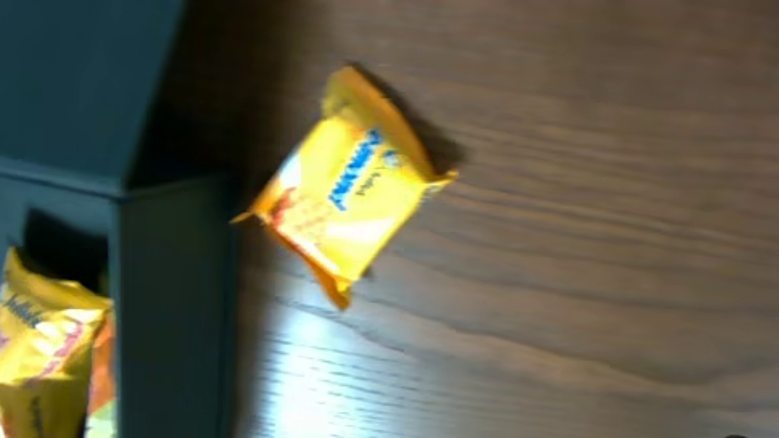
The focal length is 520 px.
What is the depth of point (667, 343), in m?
0.246
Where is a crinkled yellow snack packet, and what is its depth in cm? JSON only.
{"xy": [350, 185], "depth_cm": 20.5}
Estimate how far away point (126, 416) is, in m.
0.177
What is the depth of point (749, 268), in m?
0.233
